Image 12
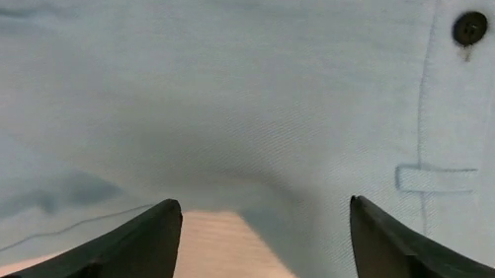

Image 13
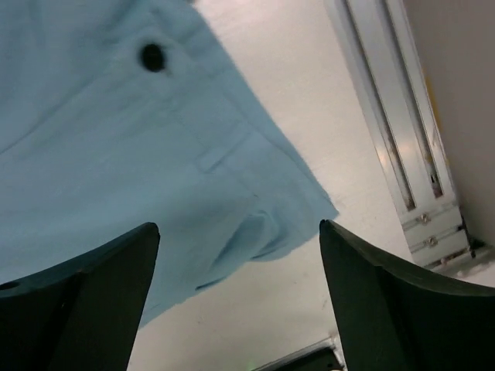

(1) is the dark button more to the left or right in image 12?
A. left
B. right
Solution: B
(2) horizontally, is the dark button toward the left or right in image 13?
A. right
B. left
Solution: B
